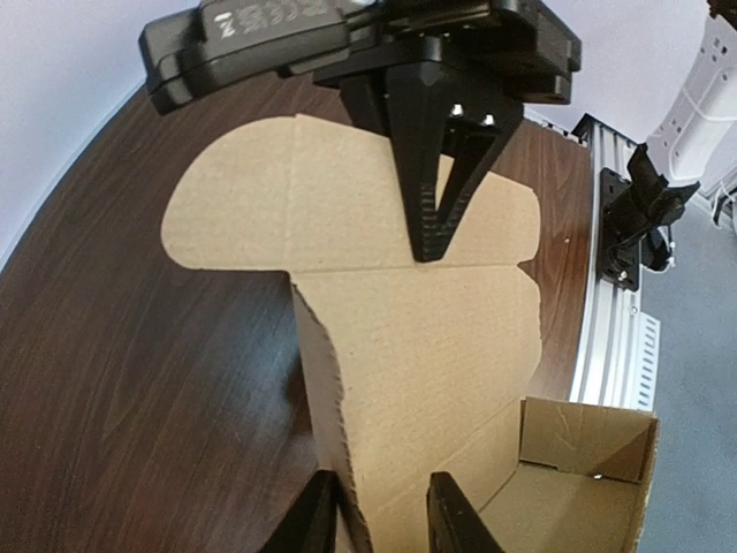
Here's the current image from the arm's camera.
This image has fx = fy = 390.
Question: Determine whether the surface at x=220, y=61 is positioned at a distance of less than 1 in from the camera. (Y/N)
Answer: N

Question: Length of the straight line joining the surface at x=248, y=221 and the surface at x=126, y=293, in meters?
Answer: 0.329 m

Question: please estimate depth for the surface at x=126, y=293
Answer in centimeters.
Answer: 34.2 cm

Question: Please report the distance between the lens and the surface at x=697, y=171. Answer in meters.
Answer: 0.305 m

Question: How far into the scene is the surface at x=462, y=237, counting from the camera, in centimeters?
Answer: 17.8 cm

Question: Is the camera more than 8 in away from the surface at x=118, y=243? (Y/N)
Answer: Y

